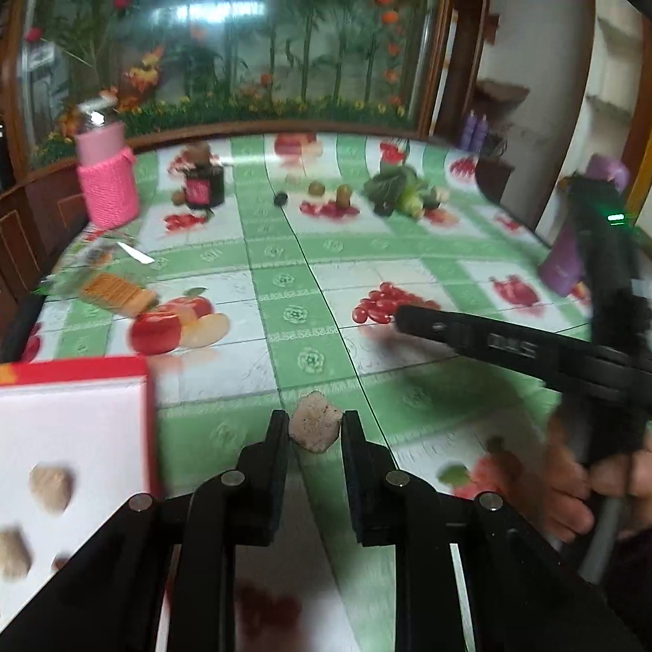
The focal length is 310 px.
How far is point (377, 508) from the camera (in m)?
0.072
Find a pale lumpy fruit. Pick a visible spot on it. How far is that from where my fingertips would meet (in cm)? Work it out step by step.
Where the fingertips would meet: pixel (314, 419), depth ≈ 13.1 cm
Pale lumpy fruit: pixel (314, 425), depth ≈ 12.8 cm
Ahead = object depth - fingertip depth = 12.8 - 13.1 = -0.3 cm
Right of the fingertips ≈ 0.0 cm
Down from the fingertips ≈ 0.2 cm
Distance = sqrt(ahead^2 + right^2 + down^2) = sqrt((-0.3)^2 + 0.0^2 + 0.2^2) = 0.4 cm
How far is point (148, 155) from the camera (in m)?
0.421
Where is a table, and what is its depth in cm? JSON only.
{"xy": [298, 281], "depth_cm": 29.2}
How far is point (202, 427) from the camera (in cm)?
18.5
